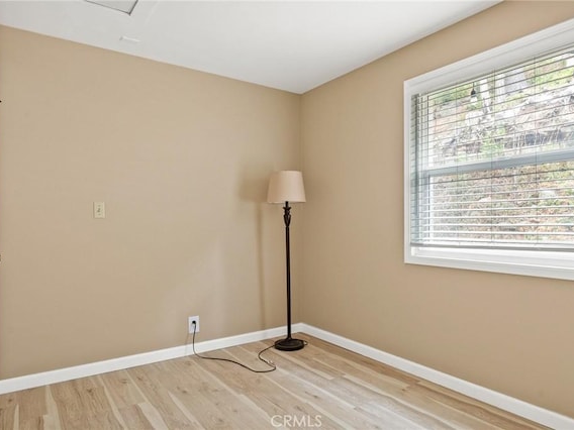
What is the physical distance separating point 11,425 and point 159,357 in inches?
42.3

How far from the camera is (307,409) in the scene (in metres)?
2.41

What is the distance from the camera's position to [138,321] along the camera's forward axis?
316 cm

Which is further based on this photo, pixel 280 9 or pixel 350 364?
pixel 350 364

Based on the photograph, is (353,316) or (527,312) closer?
(527,312)

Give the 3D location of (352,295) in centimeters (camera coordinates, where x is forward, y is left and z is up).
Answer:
(345, -55, -68)

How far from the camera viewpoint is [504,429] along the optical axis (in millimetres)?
2117

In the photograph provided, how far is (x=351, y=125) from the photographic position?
136 inches

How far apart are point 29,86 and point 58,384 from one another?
200cm

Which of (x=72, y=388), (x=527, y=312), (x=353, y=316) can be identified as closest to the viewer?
(x=527, y=312)

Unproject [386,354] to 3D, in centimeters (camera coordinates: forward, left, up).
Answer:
(309, -75, -106)

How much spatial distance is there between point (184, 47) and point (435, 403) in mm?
2911

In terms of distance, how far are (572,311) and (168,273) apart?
2695 mm

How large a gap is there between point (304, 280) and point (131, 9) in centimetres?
266

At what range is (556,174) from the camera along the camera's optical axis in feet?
7.03

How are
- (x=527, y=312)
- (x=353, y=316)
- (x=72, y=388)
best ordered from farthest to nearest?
(x=353, y=316) > (x=72, y=388) > (x=527, y=312)

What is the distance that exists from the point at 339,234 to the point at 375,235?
43cm

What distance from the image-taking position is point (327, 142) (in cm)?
371

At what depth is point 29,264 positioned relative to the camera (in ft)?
9.02

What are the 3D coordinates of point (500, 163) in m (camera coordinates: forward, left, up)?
(2.40, -1.27, 0.31)

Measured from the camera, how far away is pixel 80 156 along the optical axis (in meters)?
2.93

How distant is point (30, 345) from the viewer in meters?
2.75

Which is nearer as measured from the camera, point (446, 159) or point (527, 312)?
point (527, 312)
